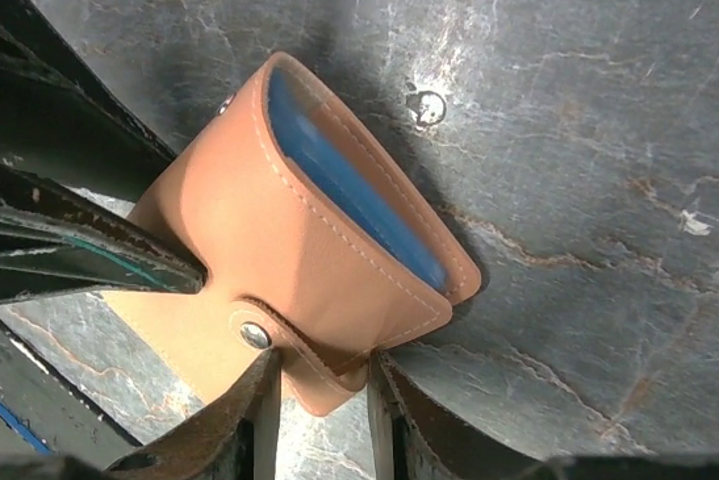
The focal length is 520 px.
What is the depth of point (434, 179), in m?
0.13
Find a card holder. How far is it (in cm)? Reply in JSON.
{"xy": [301, 282], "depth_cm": 12.5}
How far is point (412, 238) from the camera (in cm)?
12.2
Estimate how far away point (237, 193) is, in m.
0.12
